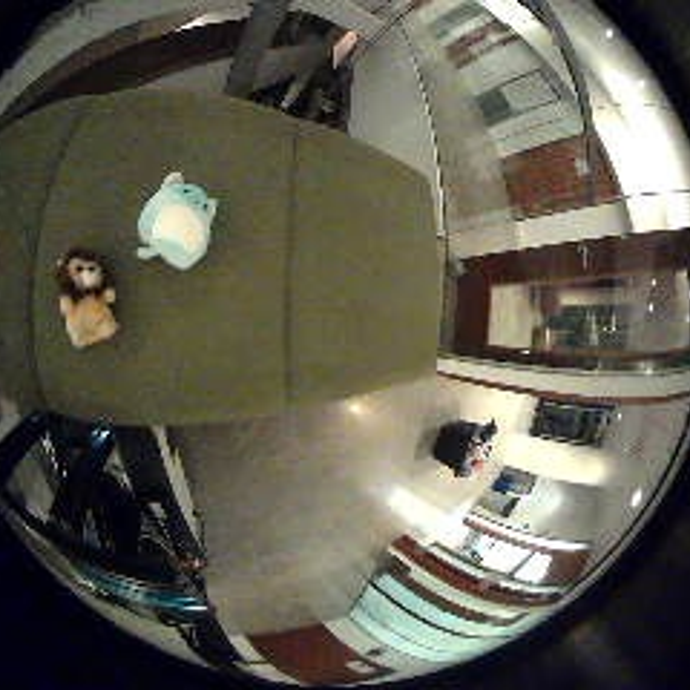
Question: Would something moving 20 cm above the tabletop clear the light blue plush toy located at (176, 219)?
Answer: yes

